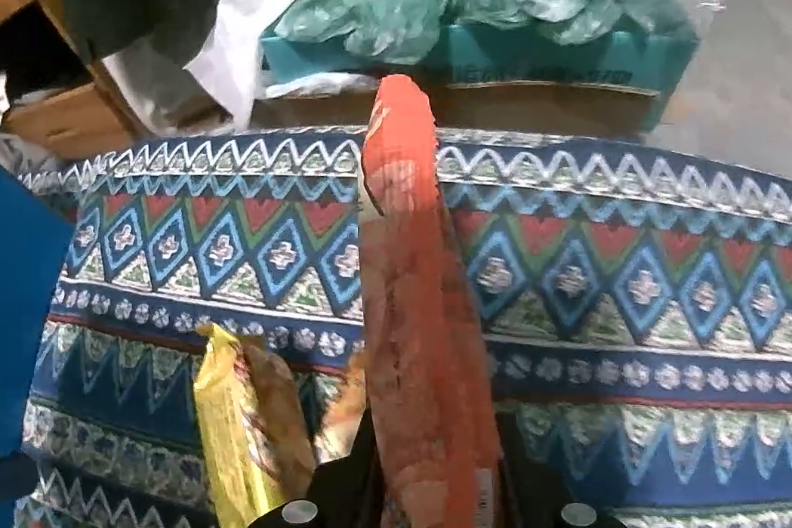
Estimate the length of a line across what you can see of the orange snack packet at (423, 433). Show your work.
True span ≈ 2.4 cm
Edge pixels: (377, 439), (496, 425)
Apparent span = √((496 - 377)² + (439 - 425)²) = 120 px
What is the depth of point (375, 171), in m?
0.101
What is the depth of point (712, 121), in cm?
69.8
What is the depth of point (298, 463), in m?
0.156
